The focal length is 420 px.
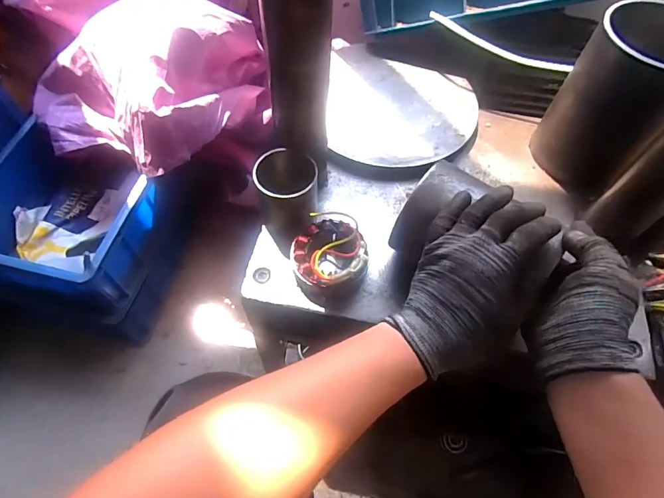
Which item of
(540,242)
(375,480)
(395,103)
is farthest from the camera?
(375,480)

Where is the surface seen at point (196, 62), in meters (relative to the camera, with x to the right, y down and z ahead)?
(-0.210, -0.289, 0.642)

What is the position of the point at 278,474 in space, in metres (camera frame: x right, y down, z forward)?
(-0.036, 0.152, 0.280)

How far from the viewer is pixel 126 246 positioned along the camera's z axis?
29.27 inches

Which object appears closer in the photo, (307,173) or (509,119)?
(307,173)

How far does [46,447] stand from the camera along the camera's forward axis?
802 mm

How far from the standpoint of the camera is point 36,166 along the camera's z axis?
81.7cm

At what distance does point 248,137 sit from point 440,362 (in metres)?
0.646

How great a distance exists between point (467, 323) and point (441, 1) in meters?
0.492

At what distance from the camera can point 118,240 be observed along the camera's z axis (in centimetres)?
71.0

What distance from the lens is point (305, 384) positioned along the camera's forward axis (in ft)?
1.078

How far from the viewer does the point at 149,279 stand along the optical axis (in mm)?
863

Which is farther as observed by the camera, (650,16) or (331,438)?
(650,16)

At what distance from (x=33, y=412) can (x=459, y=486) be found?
831 millimetres

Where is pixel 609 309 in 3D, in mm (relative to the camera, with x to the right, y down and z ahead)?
(208, 45, 312)

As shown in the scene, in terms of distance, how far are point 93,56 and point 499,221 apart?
0.695 meters

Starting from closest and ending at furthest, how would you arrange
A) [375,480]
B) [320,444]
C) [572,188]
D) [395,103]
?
[320,444], [572,188], [395,103], [375,480]

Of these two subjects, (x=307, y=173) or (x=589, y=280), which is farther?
(x=307, y=173)

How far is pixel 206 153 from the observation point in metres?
0.836

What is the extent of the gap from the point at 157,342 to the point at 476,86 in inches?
31.98

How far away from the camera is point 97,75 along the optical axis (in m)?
0.706

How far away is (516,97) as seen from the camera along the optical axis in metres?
0.730

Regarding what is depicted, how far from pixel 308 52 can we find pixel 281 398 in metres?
0.309
